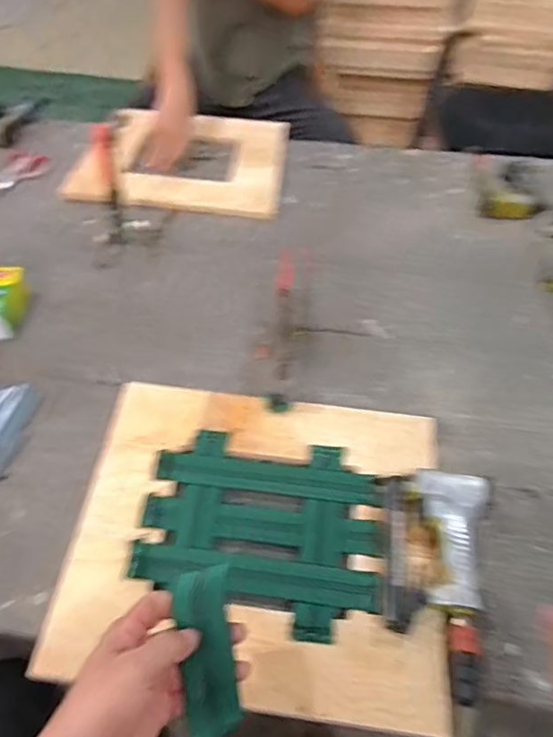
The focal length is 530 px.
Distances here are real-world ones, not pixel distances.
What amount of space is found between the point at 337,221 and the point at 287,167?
0.216 meters

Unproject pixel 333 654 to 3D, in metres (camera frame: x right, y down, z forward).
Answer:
(0.060, 0.300, 0.538)

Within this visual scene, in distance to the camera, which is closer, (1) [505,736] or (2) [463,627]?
(2) [463,627]

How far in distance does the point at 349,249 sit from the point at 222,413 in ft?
1.664

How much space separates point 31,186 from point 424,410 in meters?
0.930

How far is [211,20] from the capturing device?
4.678ft

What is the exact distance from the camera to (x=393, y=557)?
0.603 meters

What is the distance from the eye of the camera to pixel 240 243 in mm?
1061

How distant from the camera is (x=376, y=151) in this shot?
131.2 cm

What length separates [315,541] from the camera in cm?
63.1

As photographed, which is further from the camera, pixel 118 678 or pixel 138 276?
pixel 138 276

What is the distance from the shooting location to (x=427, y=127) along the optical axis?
1.944 m

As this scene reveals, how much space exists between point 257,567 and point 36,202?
88.4 centimetres

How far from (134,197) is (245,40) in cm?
67.8

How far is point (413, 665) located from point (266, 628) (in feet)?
0.510

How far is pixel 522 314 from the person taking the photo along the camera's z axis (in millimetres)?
938

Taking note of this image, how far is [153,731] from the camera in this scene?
377 millimetres

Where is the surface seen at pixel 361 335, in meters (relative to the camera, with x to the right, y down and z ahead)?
(0.138, -0.050, 0.897)

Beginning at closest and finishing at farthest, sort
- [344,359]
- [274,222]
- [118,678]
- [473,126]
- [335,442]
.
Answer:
[118,678] → [335,442] → [344,359] → [274,222] → [473,126]

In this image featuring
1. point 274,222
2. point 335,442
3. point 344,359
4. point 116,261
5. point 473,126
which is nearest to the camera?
point 335,442

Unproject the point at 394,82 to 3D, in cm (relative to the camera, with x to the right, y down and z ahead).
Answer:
(39.0, -94.8, 192.3)

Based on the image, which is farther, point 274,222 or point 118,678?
point 274,222

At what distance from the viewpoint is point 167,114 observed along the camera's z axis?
3.937 ft
